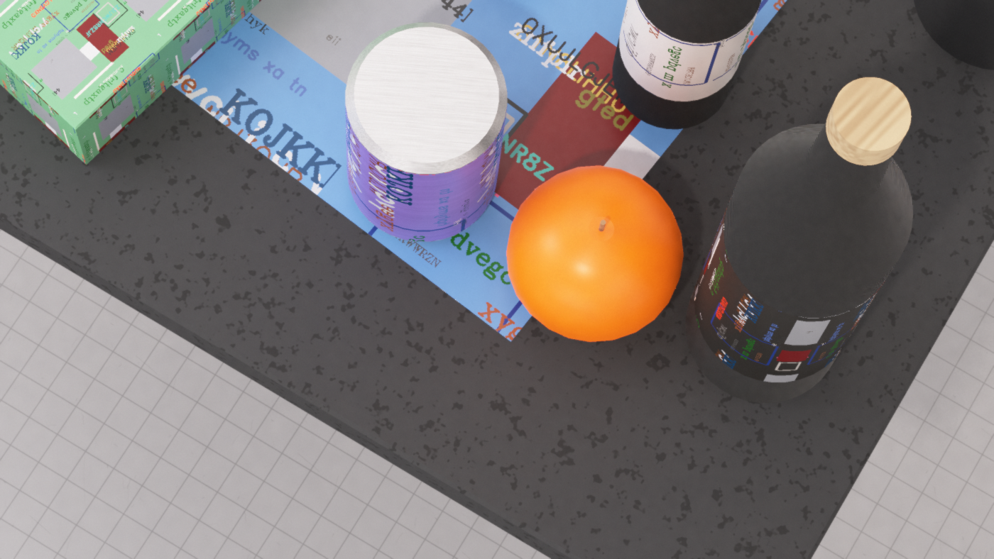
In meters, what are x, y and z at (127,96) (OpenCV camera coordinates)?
(-0.178, -0.088, 1.303)

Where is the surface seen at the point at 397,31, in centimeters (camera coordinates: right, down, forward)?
(-4.6, -11.4, 123.9)

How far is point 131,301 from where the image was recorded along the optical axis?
1.324 meters

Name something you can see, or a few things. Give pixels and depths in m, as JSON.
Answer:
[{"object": "bottle", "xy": [804, 247], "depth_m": 1.113}]

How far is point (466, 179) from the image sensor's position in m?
1.246

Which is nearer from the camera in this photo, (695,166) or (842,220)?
(842,220)

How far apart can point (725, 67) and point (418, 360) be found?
0.669 feet

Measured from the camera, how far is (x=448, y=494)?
1311 mm

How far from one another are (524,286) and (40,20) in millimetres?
265

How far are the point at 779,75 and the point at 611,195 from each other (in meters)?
0.149

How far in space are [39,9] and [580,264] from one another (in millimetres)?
289

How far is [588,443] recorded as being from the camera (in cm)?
130.0

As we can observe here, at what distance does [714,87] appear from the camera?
1303 mm

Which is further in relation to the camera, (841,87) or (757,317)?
(841,87)

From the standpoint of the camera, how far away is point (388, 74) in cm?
123.2

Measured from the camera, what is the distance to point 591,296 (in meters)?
1.251

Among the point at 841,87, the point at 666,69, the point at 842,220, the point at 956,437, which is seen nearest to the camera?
the point at 842,220

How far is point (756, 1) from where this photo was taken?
4.001 feet
